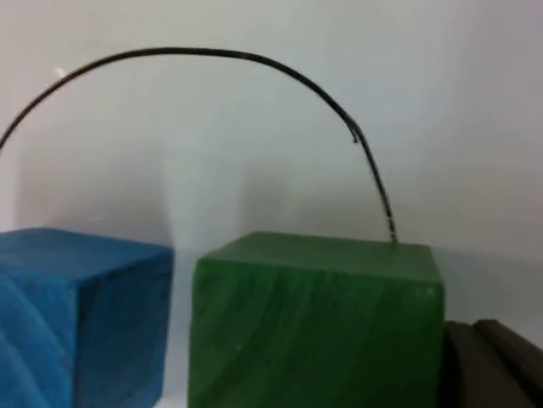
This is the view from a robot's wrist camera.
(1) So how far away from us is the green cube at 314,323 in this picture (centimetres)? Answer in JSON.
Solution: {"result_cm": 10.0}
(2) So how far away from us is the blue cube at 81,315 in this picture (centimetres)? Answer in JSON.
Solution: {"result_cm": 11.5}
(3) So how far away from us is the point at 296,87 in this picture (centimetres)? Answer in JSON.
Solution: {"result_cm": 14.9}
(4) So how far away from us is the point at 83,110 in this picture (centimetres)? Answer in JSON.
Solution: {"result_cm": 16.6}
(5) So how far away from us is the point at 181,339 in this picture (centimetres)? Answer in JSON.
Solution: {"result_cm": 16.2}
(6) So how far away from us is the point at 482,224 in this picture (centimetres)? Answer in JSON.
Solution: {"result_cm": 13.9}
